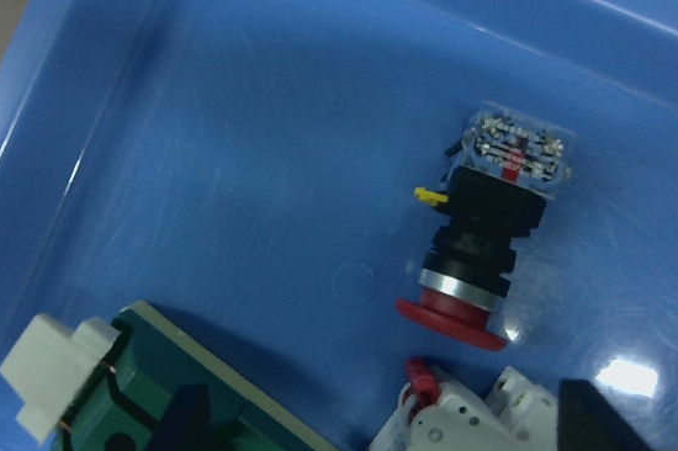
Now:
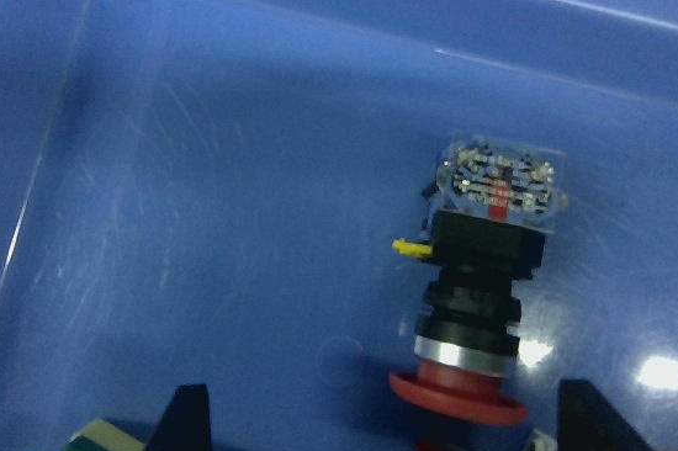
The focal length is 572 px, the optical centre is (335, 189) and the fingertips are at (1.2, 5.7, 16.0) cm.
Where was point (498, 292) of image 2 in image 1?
[499, 242]
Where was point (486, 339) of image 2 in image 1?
[482, 278]
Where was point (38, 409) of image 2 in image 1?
[93, 285]
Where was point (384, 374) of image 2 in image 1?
[389, 298]
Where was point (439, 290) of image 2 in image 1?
[448, 233]
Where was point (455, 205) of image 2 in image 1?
[474, 163]
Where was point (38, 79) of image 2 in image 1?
[125, 10]
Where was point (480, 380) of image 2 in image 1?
[472, 310]
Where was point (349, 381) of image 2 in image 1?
[358, 300]
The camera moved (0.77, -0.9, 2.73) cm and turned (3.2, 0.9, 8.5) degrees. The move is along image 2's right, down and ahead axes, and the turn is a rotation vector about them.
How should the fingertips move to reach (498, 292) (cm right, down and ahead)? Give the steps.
Match in image 1: (499, 242)
Lens distortion: small
Corrected for the turn = (499, 242) rotated by (-3.2, -0.9, -8.5) degrees = (499, 250)
Shift in y = 250 - 292 = -42 px
Pixels from centre = 250 - 189 = 61 px
Depth = (focal length × move down - pixels from centre × move ahead) / shift = (572 × (-0.9) - 61 × 2.73) / (-42) = (-514.8 - 166.53) / (-42) = -681.33 / (-42) = 16.2 cm
Right of the camera = (x - centre x) × depth / focal length = (498 - 335) × 16.2 / 572 = 4.6 cm
Down from the camera = (y - centre y) × depth / focal length = (292 - 189) × 16.2 / 572 = 2.9 cm
Offset = (right, down, depth) - fingertips = (4.6, 2.9, 16.2) - (1.2, 5.7, 16.0) = (3.4, -2.8, 0.2) cm
Between the fingers? no
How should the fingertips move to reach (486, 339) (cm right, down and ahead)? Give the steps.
Match in image 1: (482, 278)
Lens distortion: small
Corrected for the turn = (482, 278) rotated by (-3.2, -0.9, -8.5) degrees = (488, 288)
Shift in y = 288 - 339 = -51 px
Pixels from centre = 288 - 189 = 99 px
Depth = (focal length × move down - pixels from centre × move ahead) / shift = (572 × (-0.9) - 99 × 2.73) / (-51) = (-514.8 - 270.27) / (-51) = -785.07 / (-51) = 15.4 cm
Right of the camera = (x - centre x) × depth / focal length = (486 - 335) × 15.4 / 572 = 4.1 cm
Down from the camera = (y - centre y) × depth / focal length = (339 - 189) × 15.4 / 572 = 4.0 cm
Offset = (right, down, depth) - fingertips = (4.1, 4.0, 15.4) - (1.2, 5.7, 16.0) = (2.9, -1.7, -0.6) cm
Between the fingers? maybe
